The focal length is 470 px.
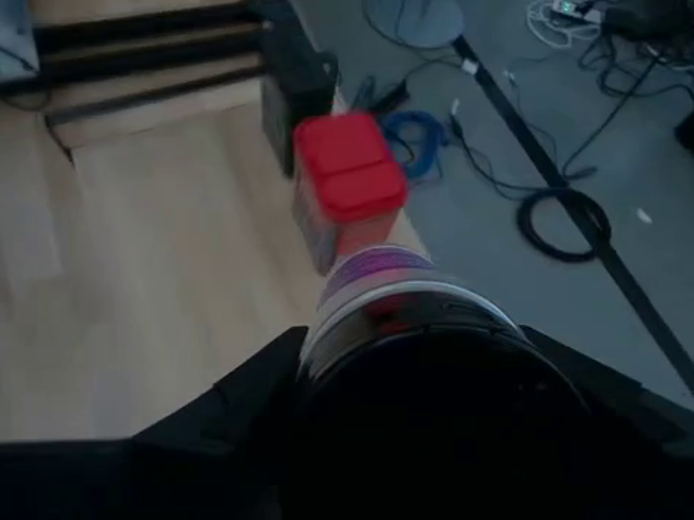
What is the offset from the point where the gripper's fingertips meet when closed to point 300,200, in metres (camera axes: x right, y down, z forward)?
(-0.043, -0.056, 0.181)

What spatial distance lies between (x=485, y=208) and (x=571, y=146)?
1.535 ft

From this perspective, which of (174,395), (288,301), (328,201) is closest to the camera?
(328,201)

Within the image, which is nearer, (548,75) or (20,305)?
(20,305)

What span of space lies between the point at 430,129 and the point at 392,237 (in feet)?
4.393

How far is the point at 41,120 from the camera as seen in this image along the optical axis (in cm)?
51.3

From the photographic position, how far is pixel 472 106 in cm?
166.7

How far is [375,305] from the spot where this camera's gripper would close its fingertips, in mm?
23

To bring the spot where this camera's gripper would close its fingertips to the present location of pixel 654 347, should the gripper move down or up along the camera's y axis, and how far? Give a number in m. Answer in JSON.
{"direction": "down", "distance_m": 0.239}

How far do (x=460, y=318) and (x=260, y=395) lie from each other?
0.034 metres

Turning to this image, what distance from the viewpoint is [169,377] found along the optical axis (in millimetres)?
270

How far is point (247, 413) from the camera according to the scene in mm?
64

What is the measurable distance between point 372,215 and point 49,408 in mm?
330

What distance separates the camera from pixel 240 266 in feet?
0.996

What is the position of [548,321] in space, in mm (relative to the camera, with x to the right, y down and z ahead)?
(584, 177, 1335)

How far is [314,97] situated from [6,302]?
34.7cm

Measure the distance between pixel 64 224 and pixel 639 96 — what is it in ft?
6.783

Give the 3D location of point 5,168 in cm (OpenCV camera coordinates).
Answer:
(-34.4, -9.2, 48.3)

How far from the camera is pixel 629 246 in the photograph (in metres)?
1.489

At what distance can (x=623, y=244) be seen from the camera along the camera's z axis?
4.887ft

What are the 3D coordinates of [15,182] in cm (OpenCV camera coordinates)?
(-33.0, -7.7, 47.8)

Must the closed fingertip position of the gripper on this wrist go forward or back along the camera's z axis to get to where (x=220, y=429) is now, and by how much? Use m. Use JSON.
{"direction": "back", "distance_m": 0.048}

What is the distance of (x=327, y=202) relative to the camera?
0.781 ft

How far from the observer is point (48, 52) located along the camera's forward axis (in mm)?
529

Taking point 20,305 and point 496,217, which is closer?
point 20,305

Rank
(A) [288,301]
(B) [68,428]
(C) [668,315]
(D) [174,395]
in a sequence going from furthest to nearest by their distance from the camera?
(C) [668,315] → (B) [68,428] → (A) [288,301] → (D) [174,395]
